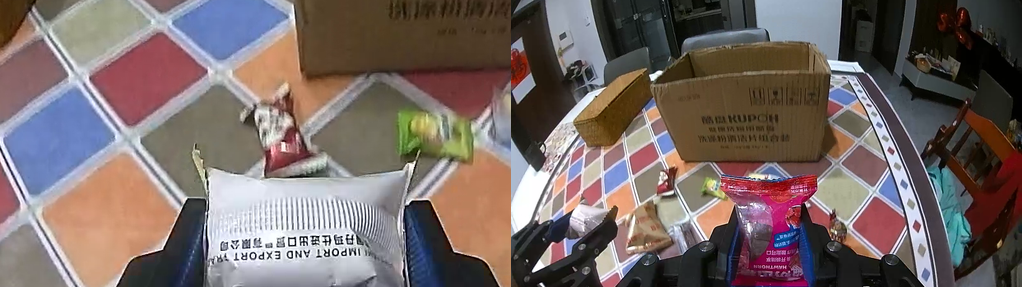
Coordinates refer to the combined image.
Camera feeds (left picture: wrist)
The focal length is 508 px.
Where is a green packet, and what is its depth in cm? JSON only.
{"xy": [435, 137], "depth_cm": 27.2}
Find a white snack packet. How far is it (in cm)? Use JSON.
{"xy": [305, 242], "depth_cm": 9.7}
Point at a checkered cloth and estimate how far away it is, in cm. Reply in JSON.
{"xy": [116, 118], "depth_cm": 30.9}
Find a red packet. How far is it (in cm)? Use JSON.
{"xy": [285, 134], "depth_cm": 27.1}
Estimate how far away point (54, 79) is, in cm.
33.7
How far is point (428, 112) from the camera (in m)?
0.301
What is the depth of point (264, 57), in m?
0.340
